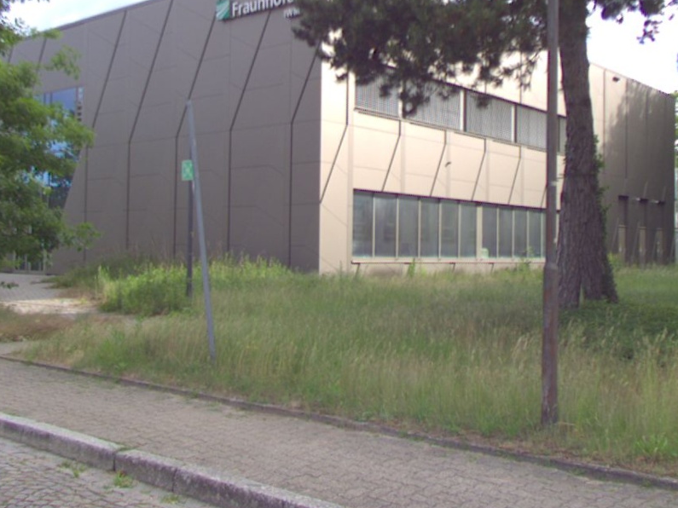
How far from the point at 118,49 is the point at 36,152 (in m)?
19.2

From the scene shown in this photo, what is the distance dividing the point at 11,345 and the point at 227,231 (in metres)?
15.2

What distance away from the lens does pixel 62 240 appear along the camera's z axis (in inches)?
590

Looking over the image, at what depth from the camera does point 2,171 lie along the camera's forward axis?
13.5 m

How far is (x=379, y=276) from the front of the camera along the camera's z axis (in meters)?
24.0

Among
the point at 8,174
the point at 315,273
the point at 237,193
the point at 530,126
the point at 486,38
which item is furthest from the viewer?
the point at 530,126

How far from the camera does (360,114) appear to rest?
1033 inches

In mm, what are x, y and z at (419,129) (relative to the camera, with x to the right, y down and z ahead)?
(2706, -4078, 28666)

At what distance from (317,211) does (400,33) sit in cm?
1362

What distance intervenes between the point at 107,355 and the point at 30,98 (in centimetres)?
791

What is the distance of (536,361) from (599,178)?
231 inches

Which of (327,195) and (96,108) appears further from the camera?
(96,108)

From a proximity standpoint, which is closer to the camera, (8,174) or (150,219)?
(8,174)

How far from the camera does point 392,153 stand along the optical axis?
1084 inches

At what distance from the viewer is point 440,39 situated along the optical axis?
407 inches

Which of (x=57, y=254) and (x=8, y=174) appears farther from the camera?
(x=57, y=254)

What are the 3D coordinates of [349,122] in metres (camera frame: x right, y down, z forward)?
(0.32, -3.93, 25.94)

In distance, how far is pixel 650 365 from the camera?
880 cm

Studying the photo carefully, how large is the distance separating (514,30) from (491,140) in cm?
2275

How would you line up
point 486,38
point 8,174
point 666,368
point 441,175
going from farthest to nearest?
point 441,175 → point 8,174 → point 486,38 → point 666,368

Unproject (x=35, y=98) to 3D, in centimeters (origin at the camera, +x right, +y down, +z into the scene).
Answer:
(-571, -285, 1579)

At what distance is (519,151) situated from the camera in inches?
1340

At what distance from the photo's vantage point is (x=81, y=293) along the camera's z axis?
962 inches
